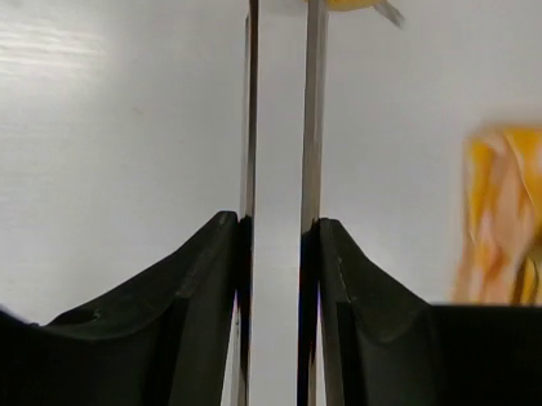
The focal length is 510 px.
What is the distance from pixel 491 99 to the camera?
39.3 cm

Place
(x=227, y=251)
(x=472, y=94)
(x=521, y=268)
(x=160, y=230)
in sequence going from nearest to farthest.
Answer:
(x=227, y=251)
(x=160, y=230)
(x=472, y=94)
(x=521, y=268)

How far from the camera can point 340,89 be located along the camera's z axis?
1.174ft

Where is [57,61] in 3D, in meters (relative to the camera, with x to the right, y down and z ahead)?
(-0.129, -0.086, 0.307)

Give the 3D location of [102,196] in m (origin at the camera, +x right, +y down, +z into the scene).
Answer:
(-0.110, -0.005, 0.338)

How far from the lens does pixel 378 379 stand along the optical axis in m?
0.049

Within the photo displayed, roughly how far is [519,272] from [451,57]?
20.4cm

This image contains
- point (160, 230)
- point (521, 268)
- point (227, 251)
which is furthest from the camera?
point (521, 268)

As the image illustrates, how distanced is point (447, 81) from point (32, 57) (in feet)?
0.944

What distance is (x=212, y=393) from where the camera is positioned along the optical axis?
10.8 centimetres

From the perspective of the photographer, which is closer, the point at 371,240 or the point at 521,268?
the point at 371,240

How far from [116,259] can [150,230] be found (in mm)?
30

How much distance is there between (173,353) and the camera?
76 millimetres

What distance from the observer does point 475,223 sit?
414mm

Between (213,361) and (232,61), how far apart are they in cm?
25.9

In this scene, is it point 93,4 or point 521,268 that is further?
point 521,268

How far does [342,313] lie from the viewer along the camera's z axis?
0.079 meters

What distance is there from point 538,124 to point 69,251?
1.241 feet

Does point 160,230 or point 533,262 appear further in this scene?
point 533,262

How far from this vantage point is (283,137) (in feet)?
1.173

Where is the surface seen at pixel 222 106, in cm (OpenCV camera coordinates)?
(-3.2, -6.5, 34.1)

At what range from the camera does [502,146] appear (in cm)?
38.4

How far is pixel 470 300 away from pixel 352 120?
19.6 centimetres
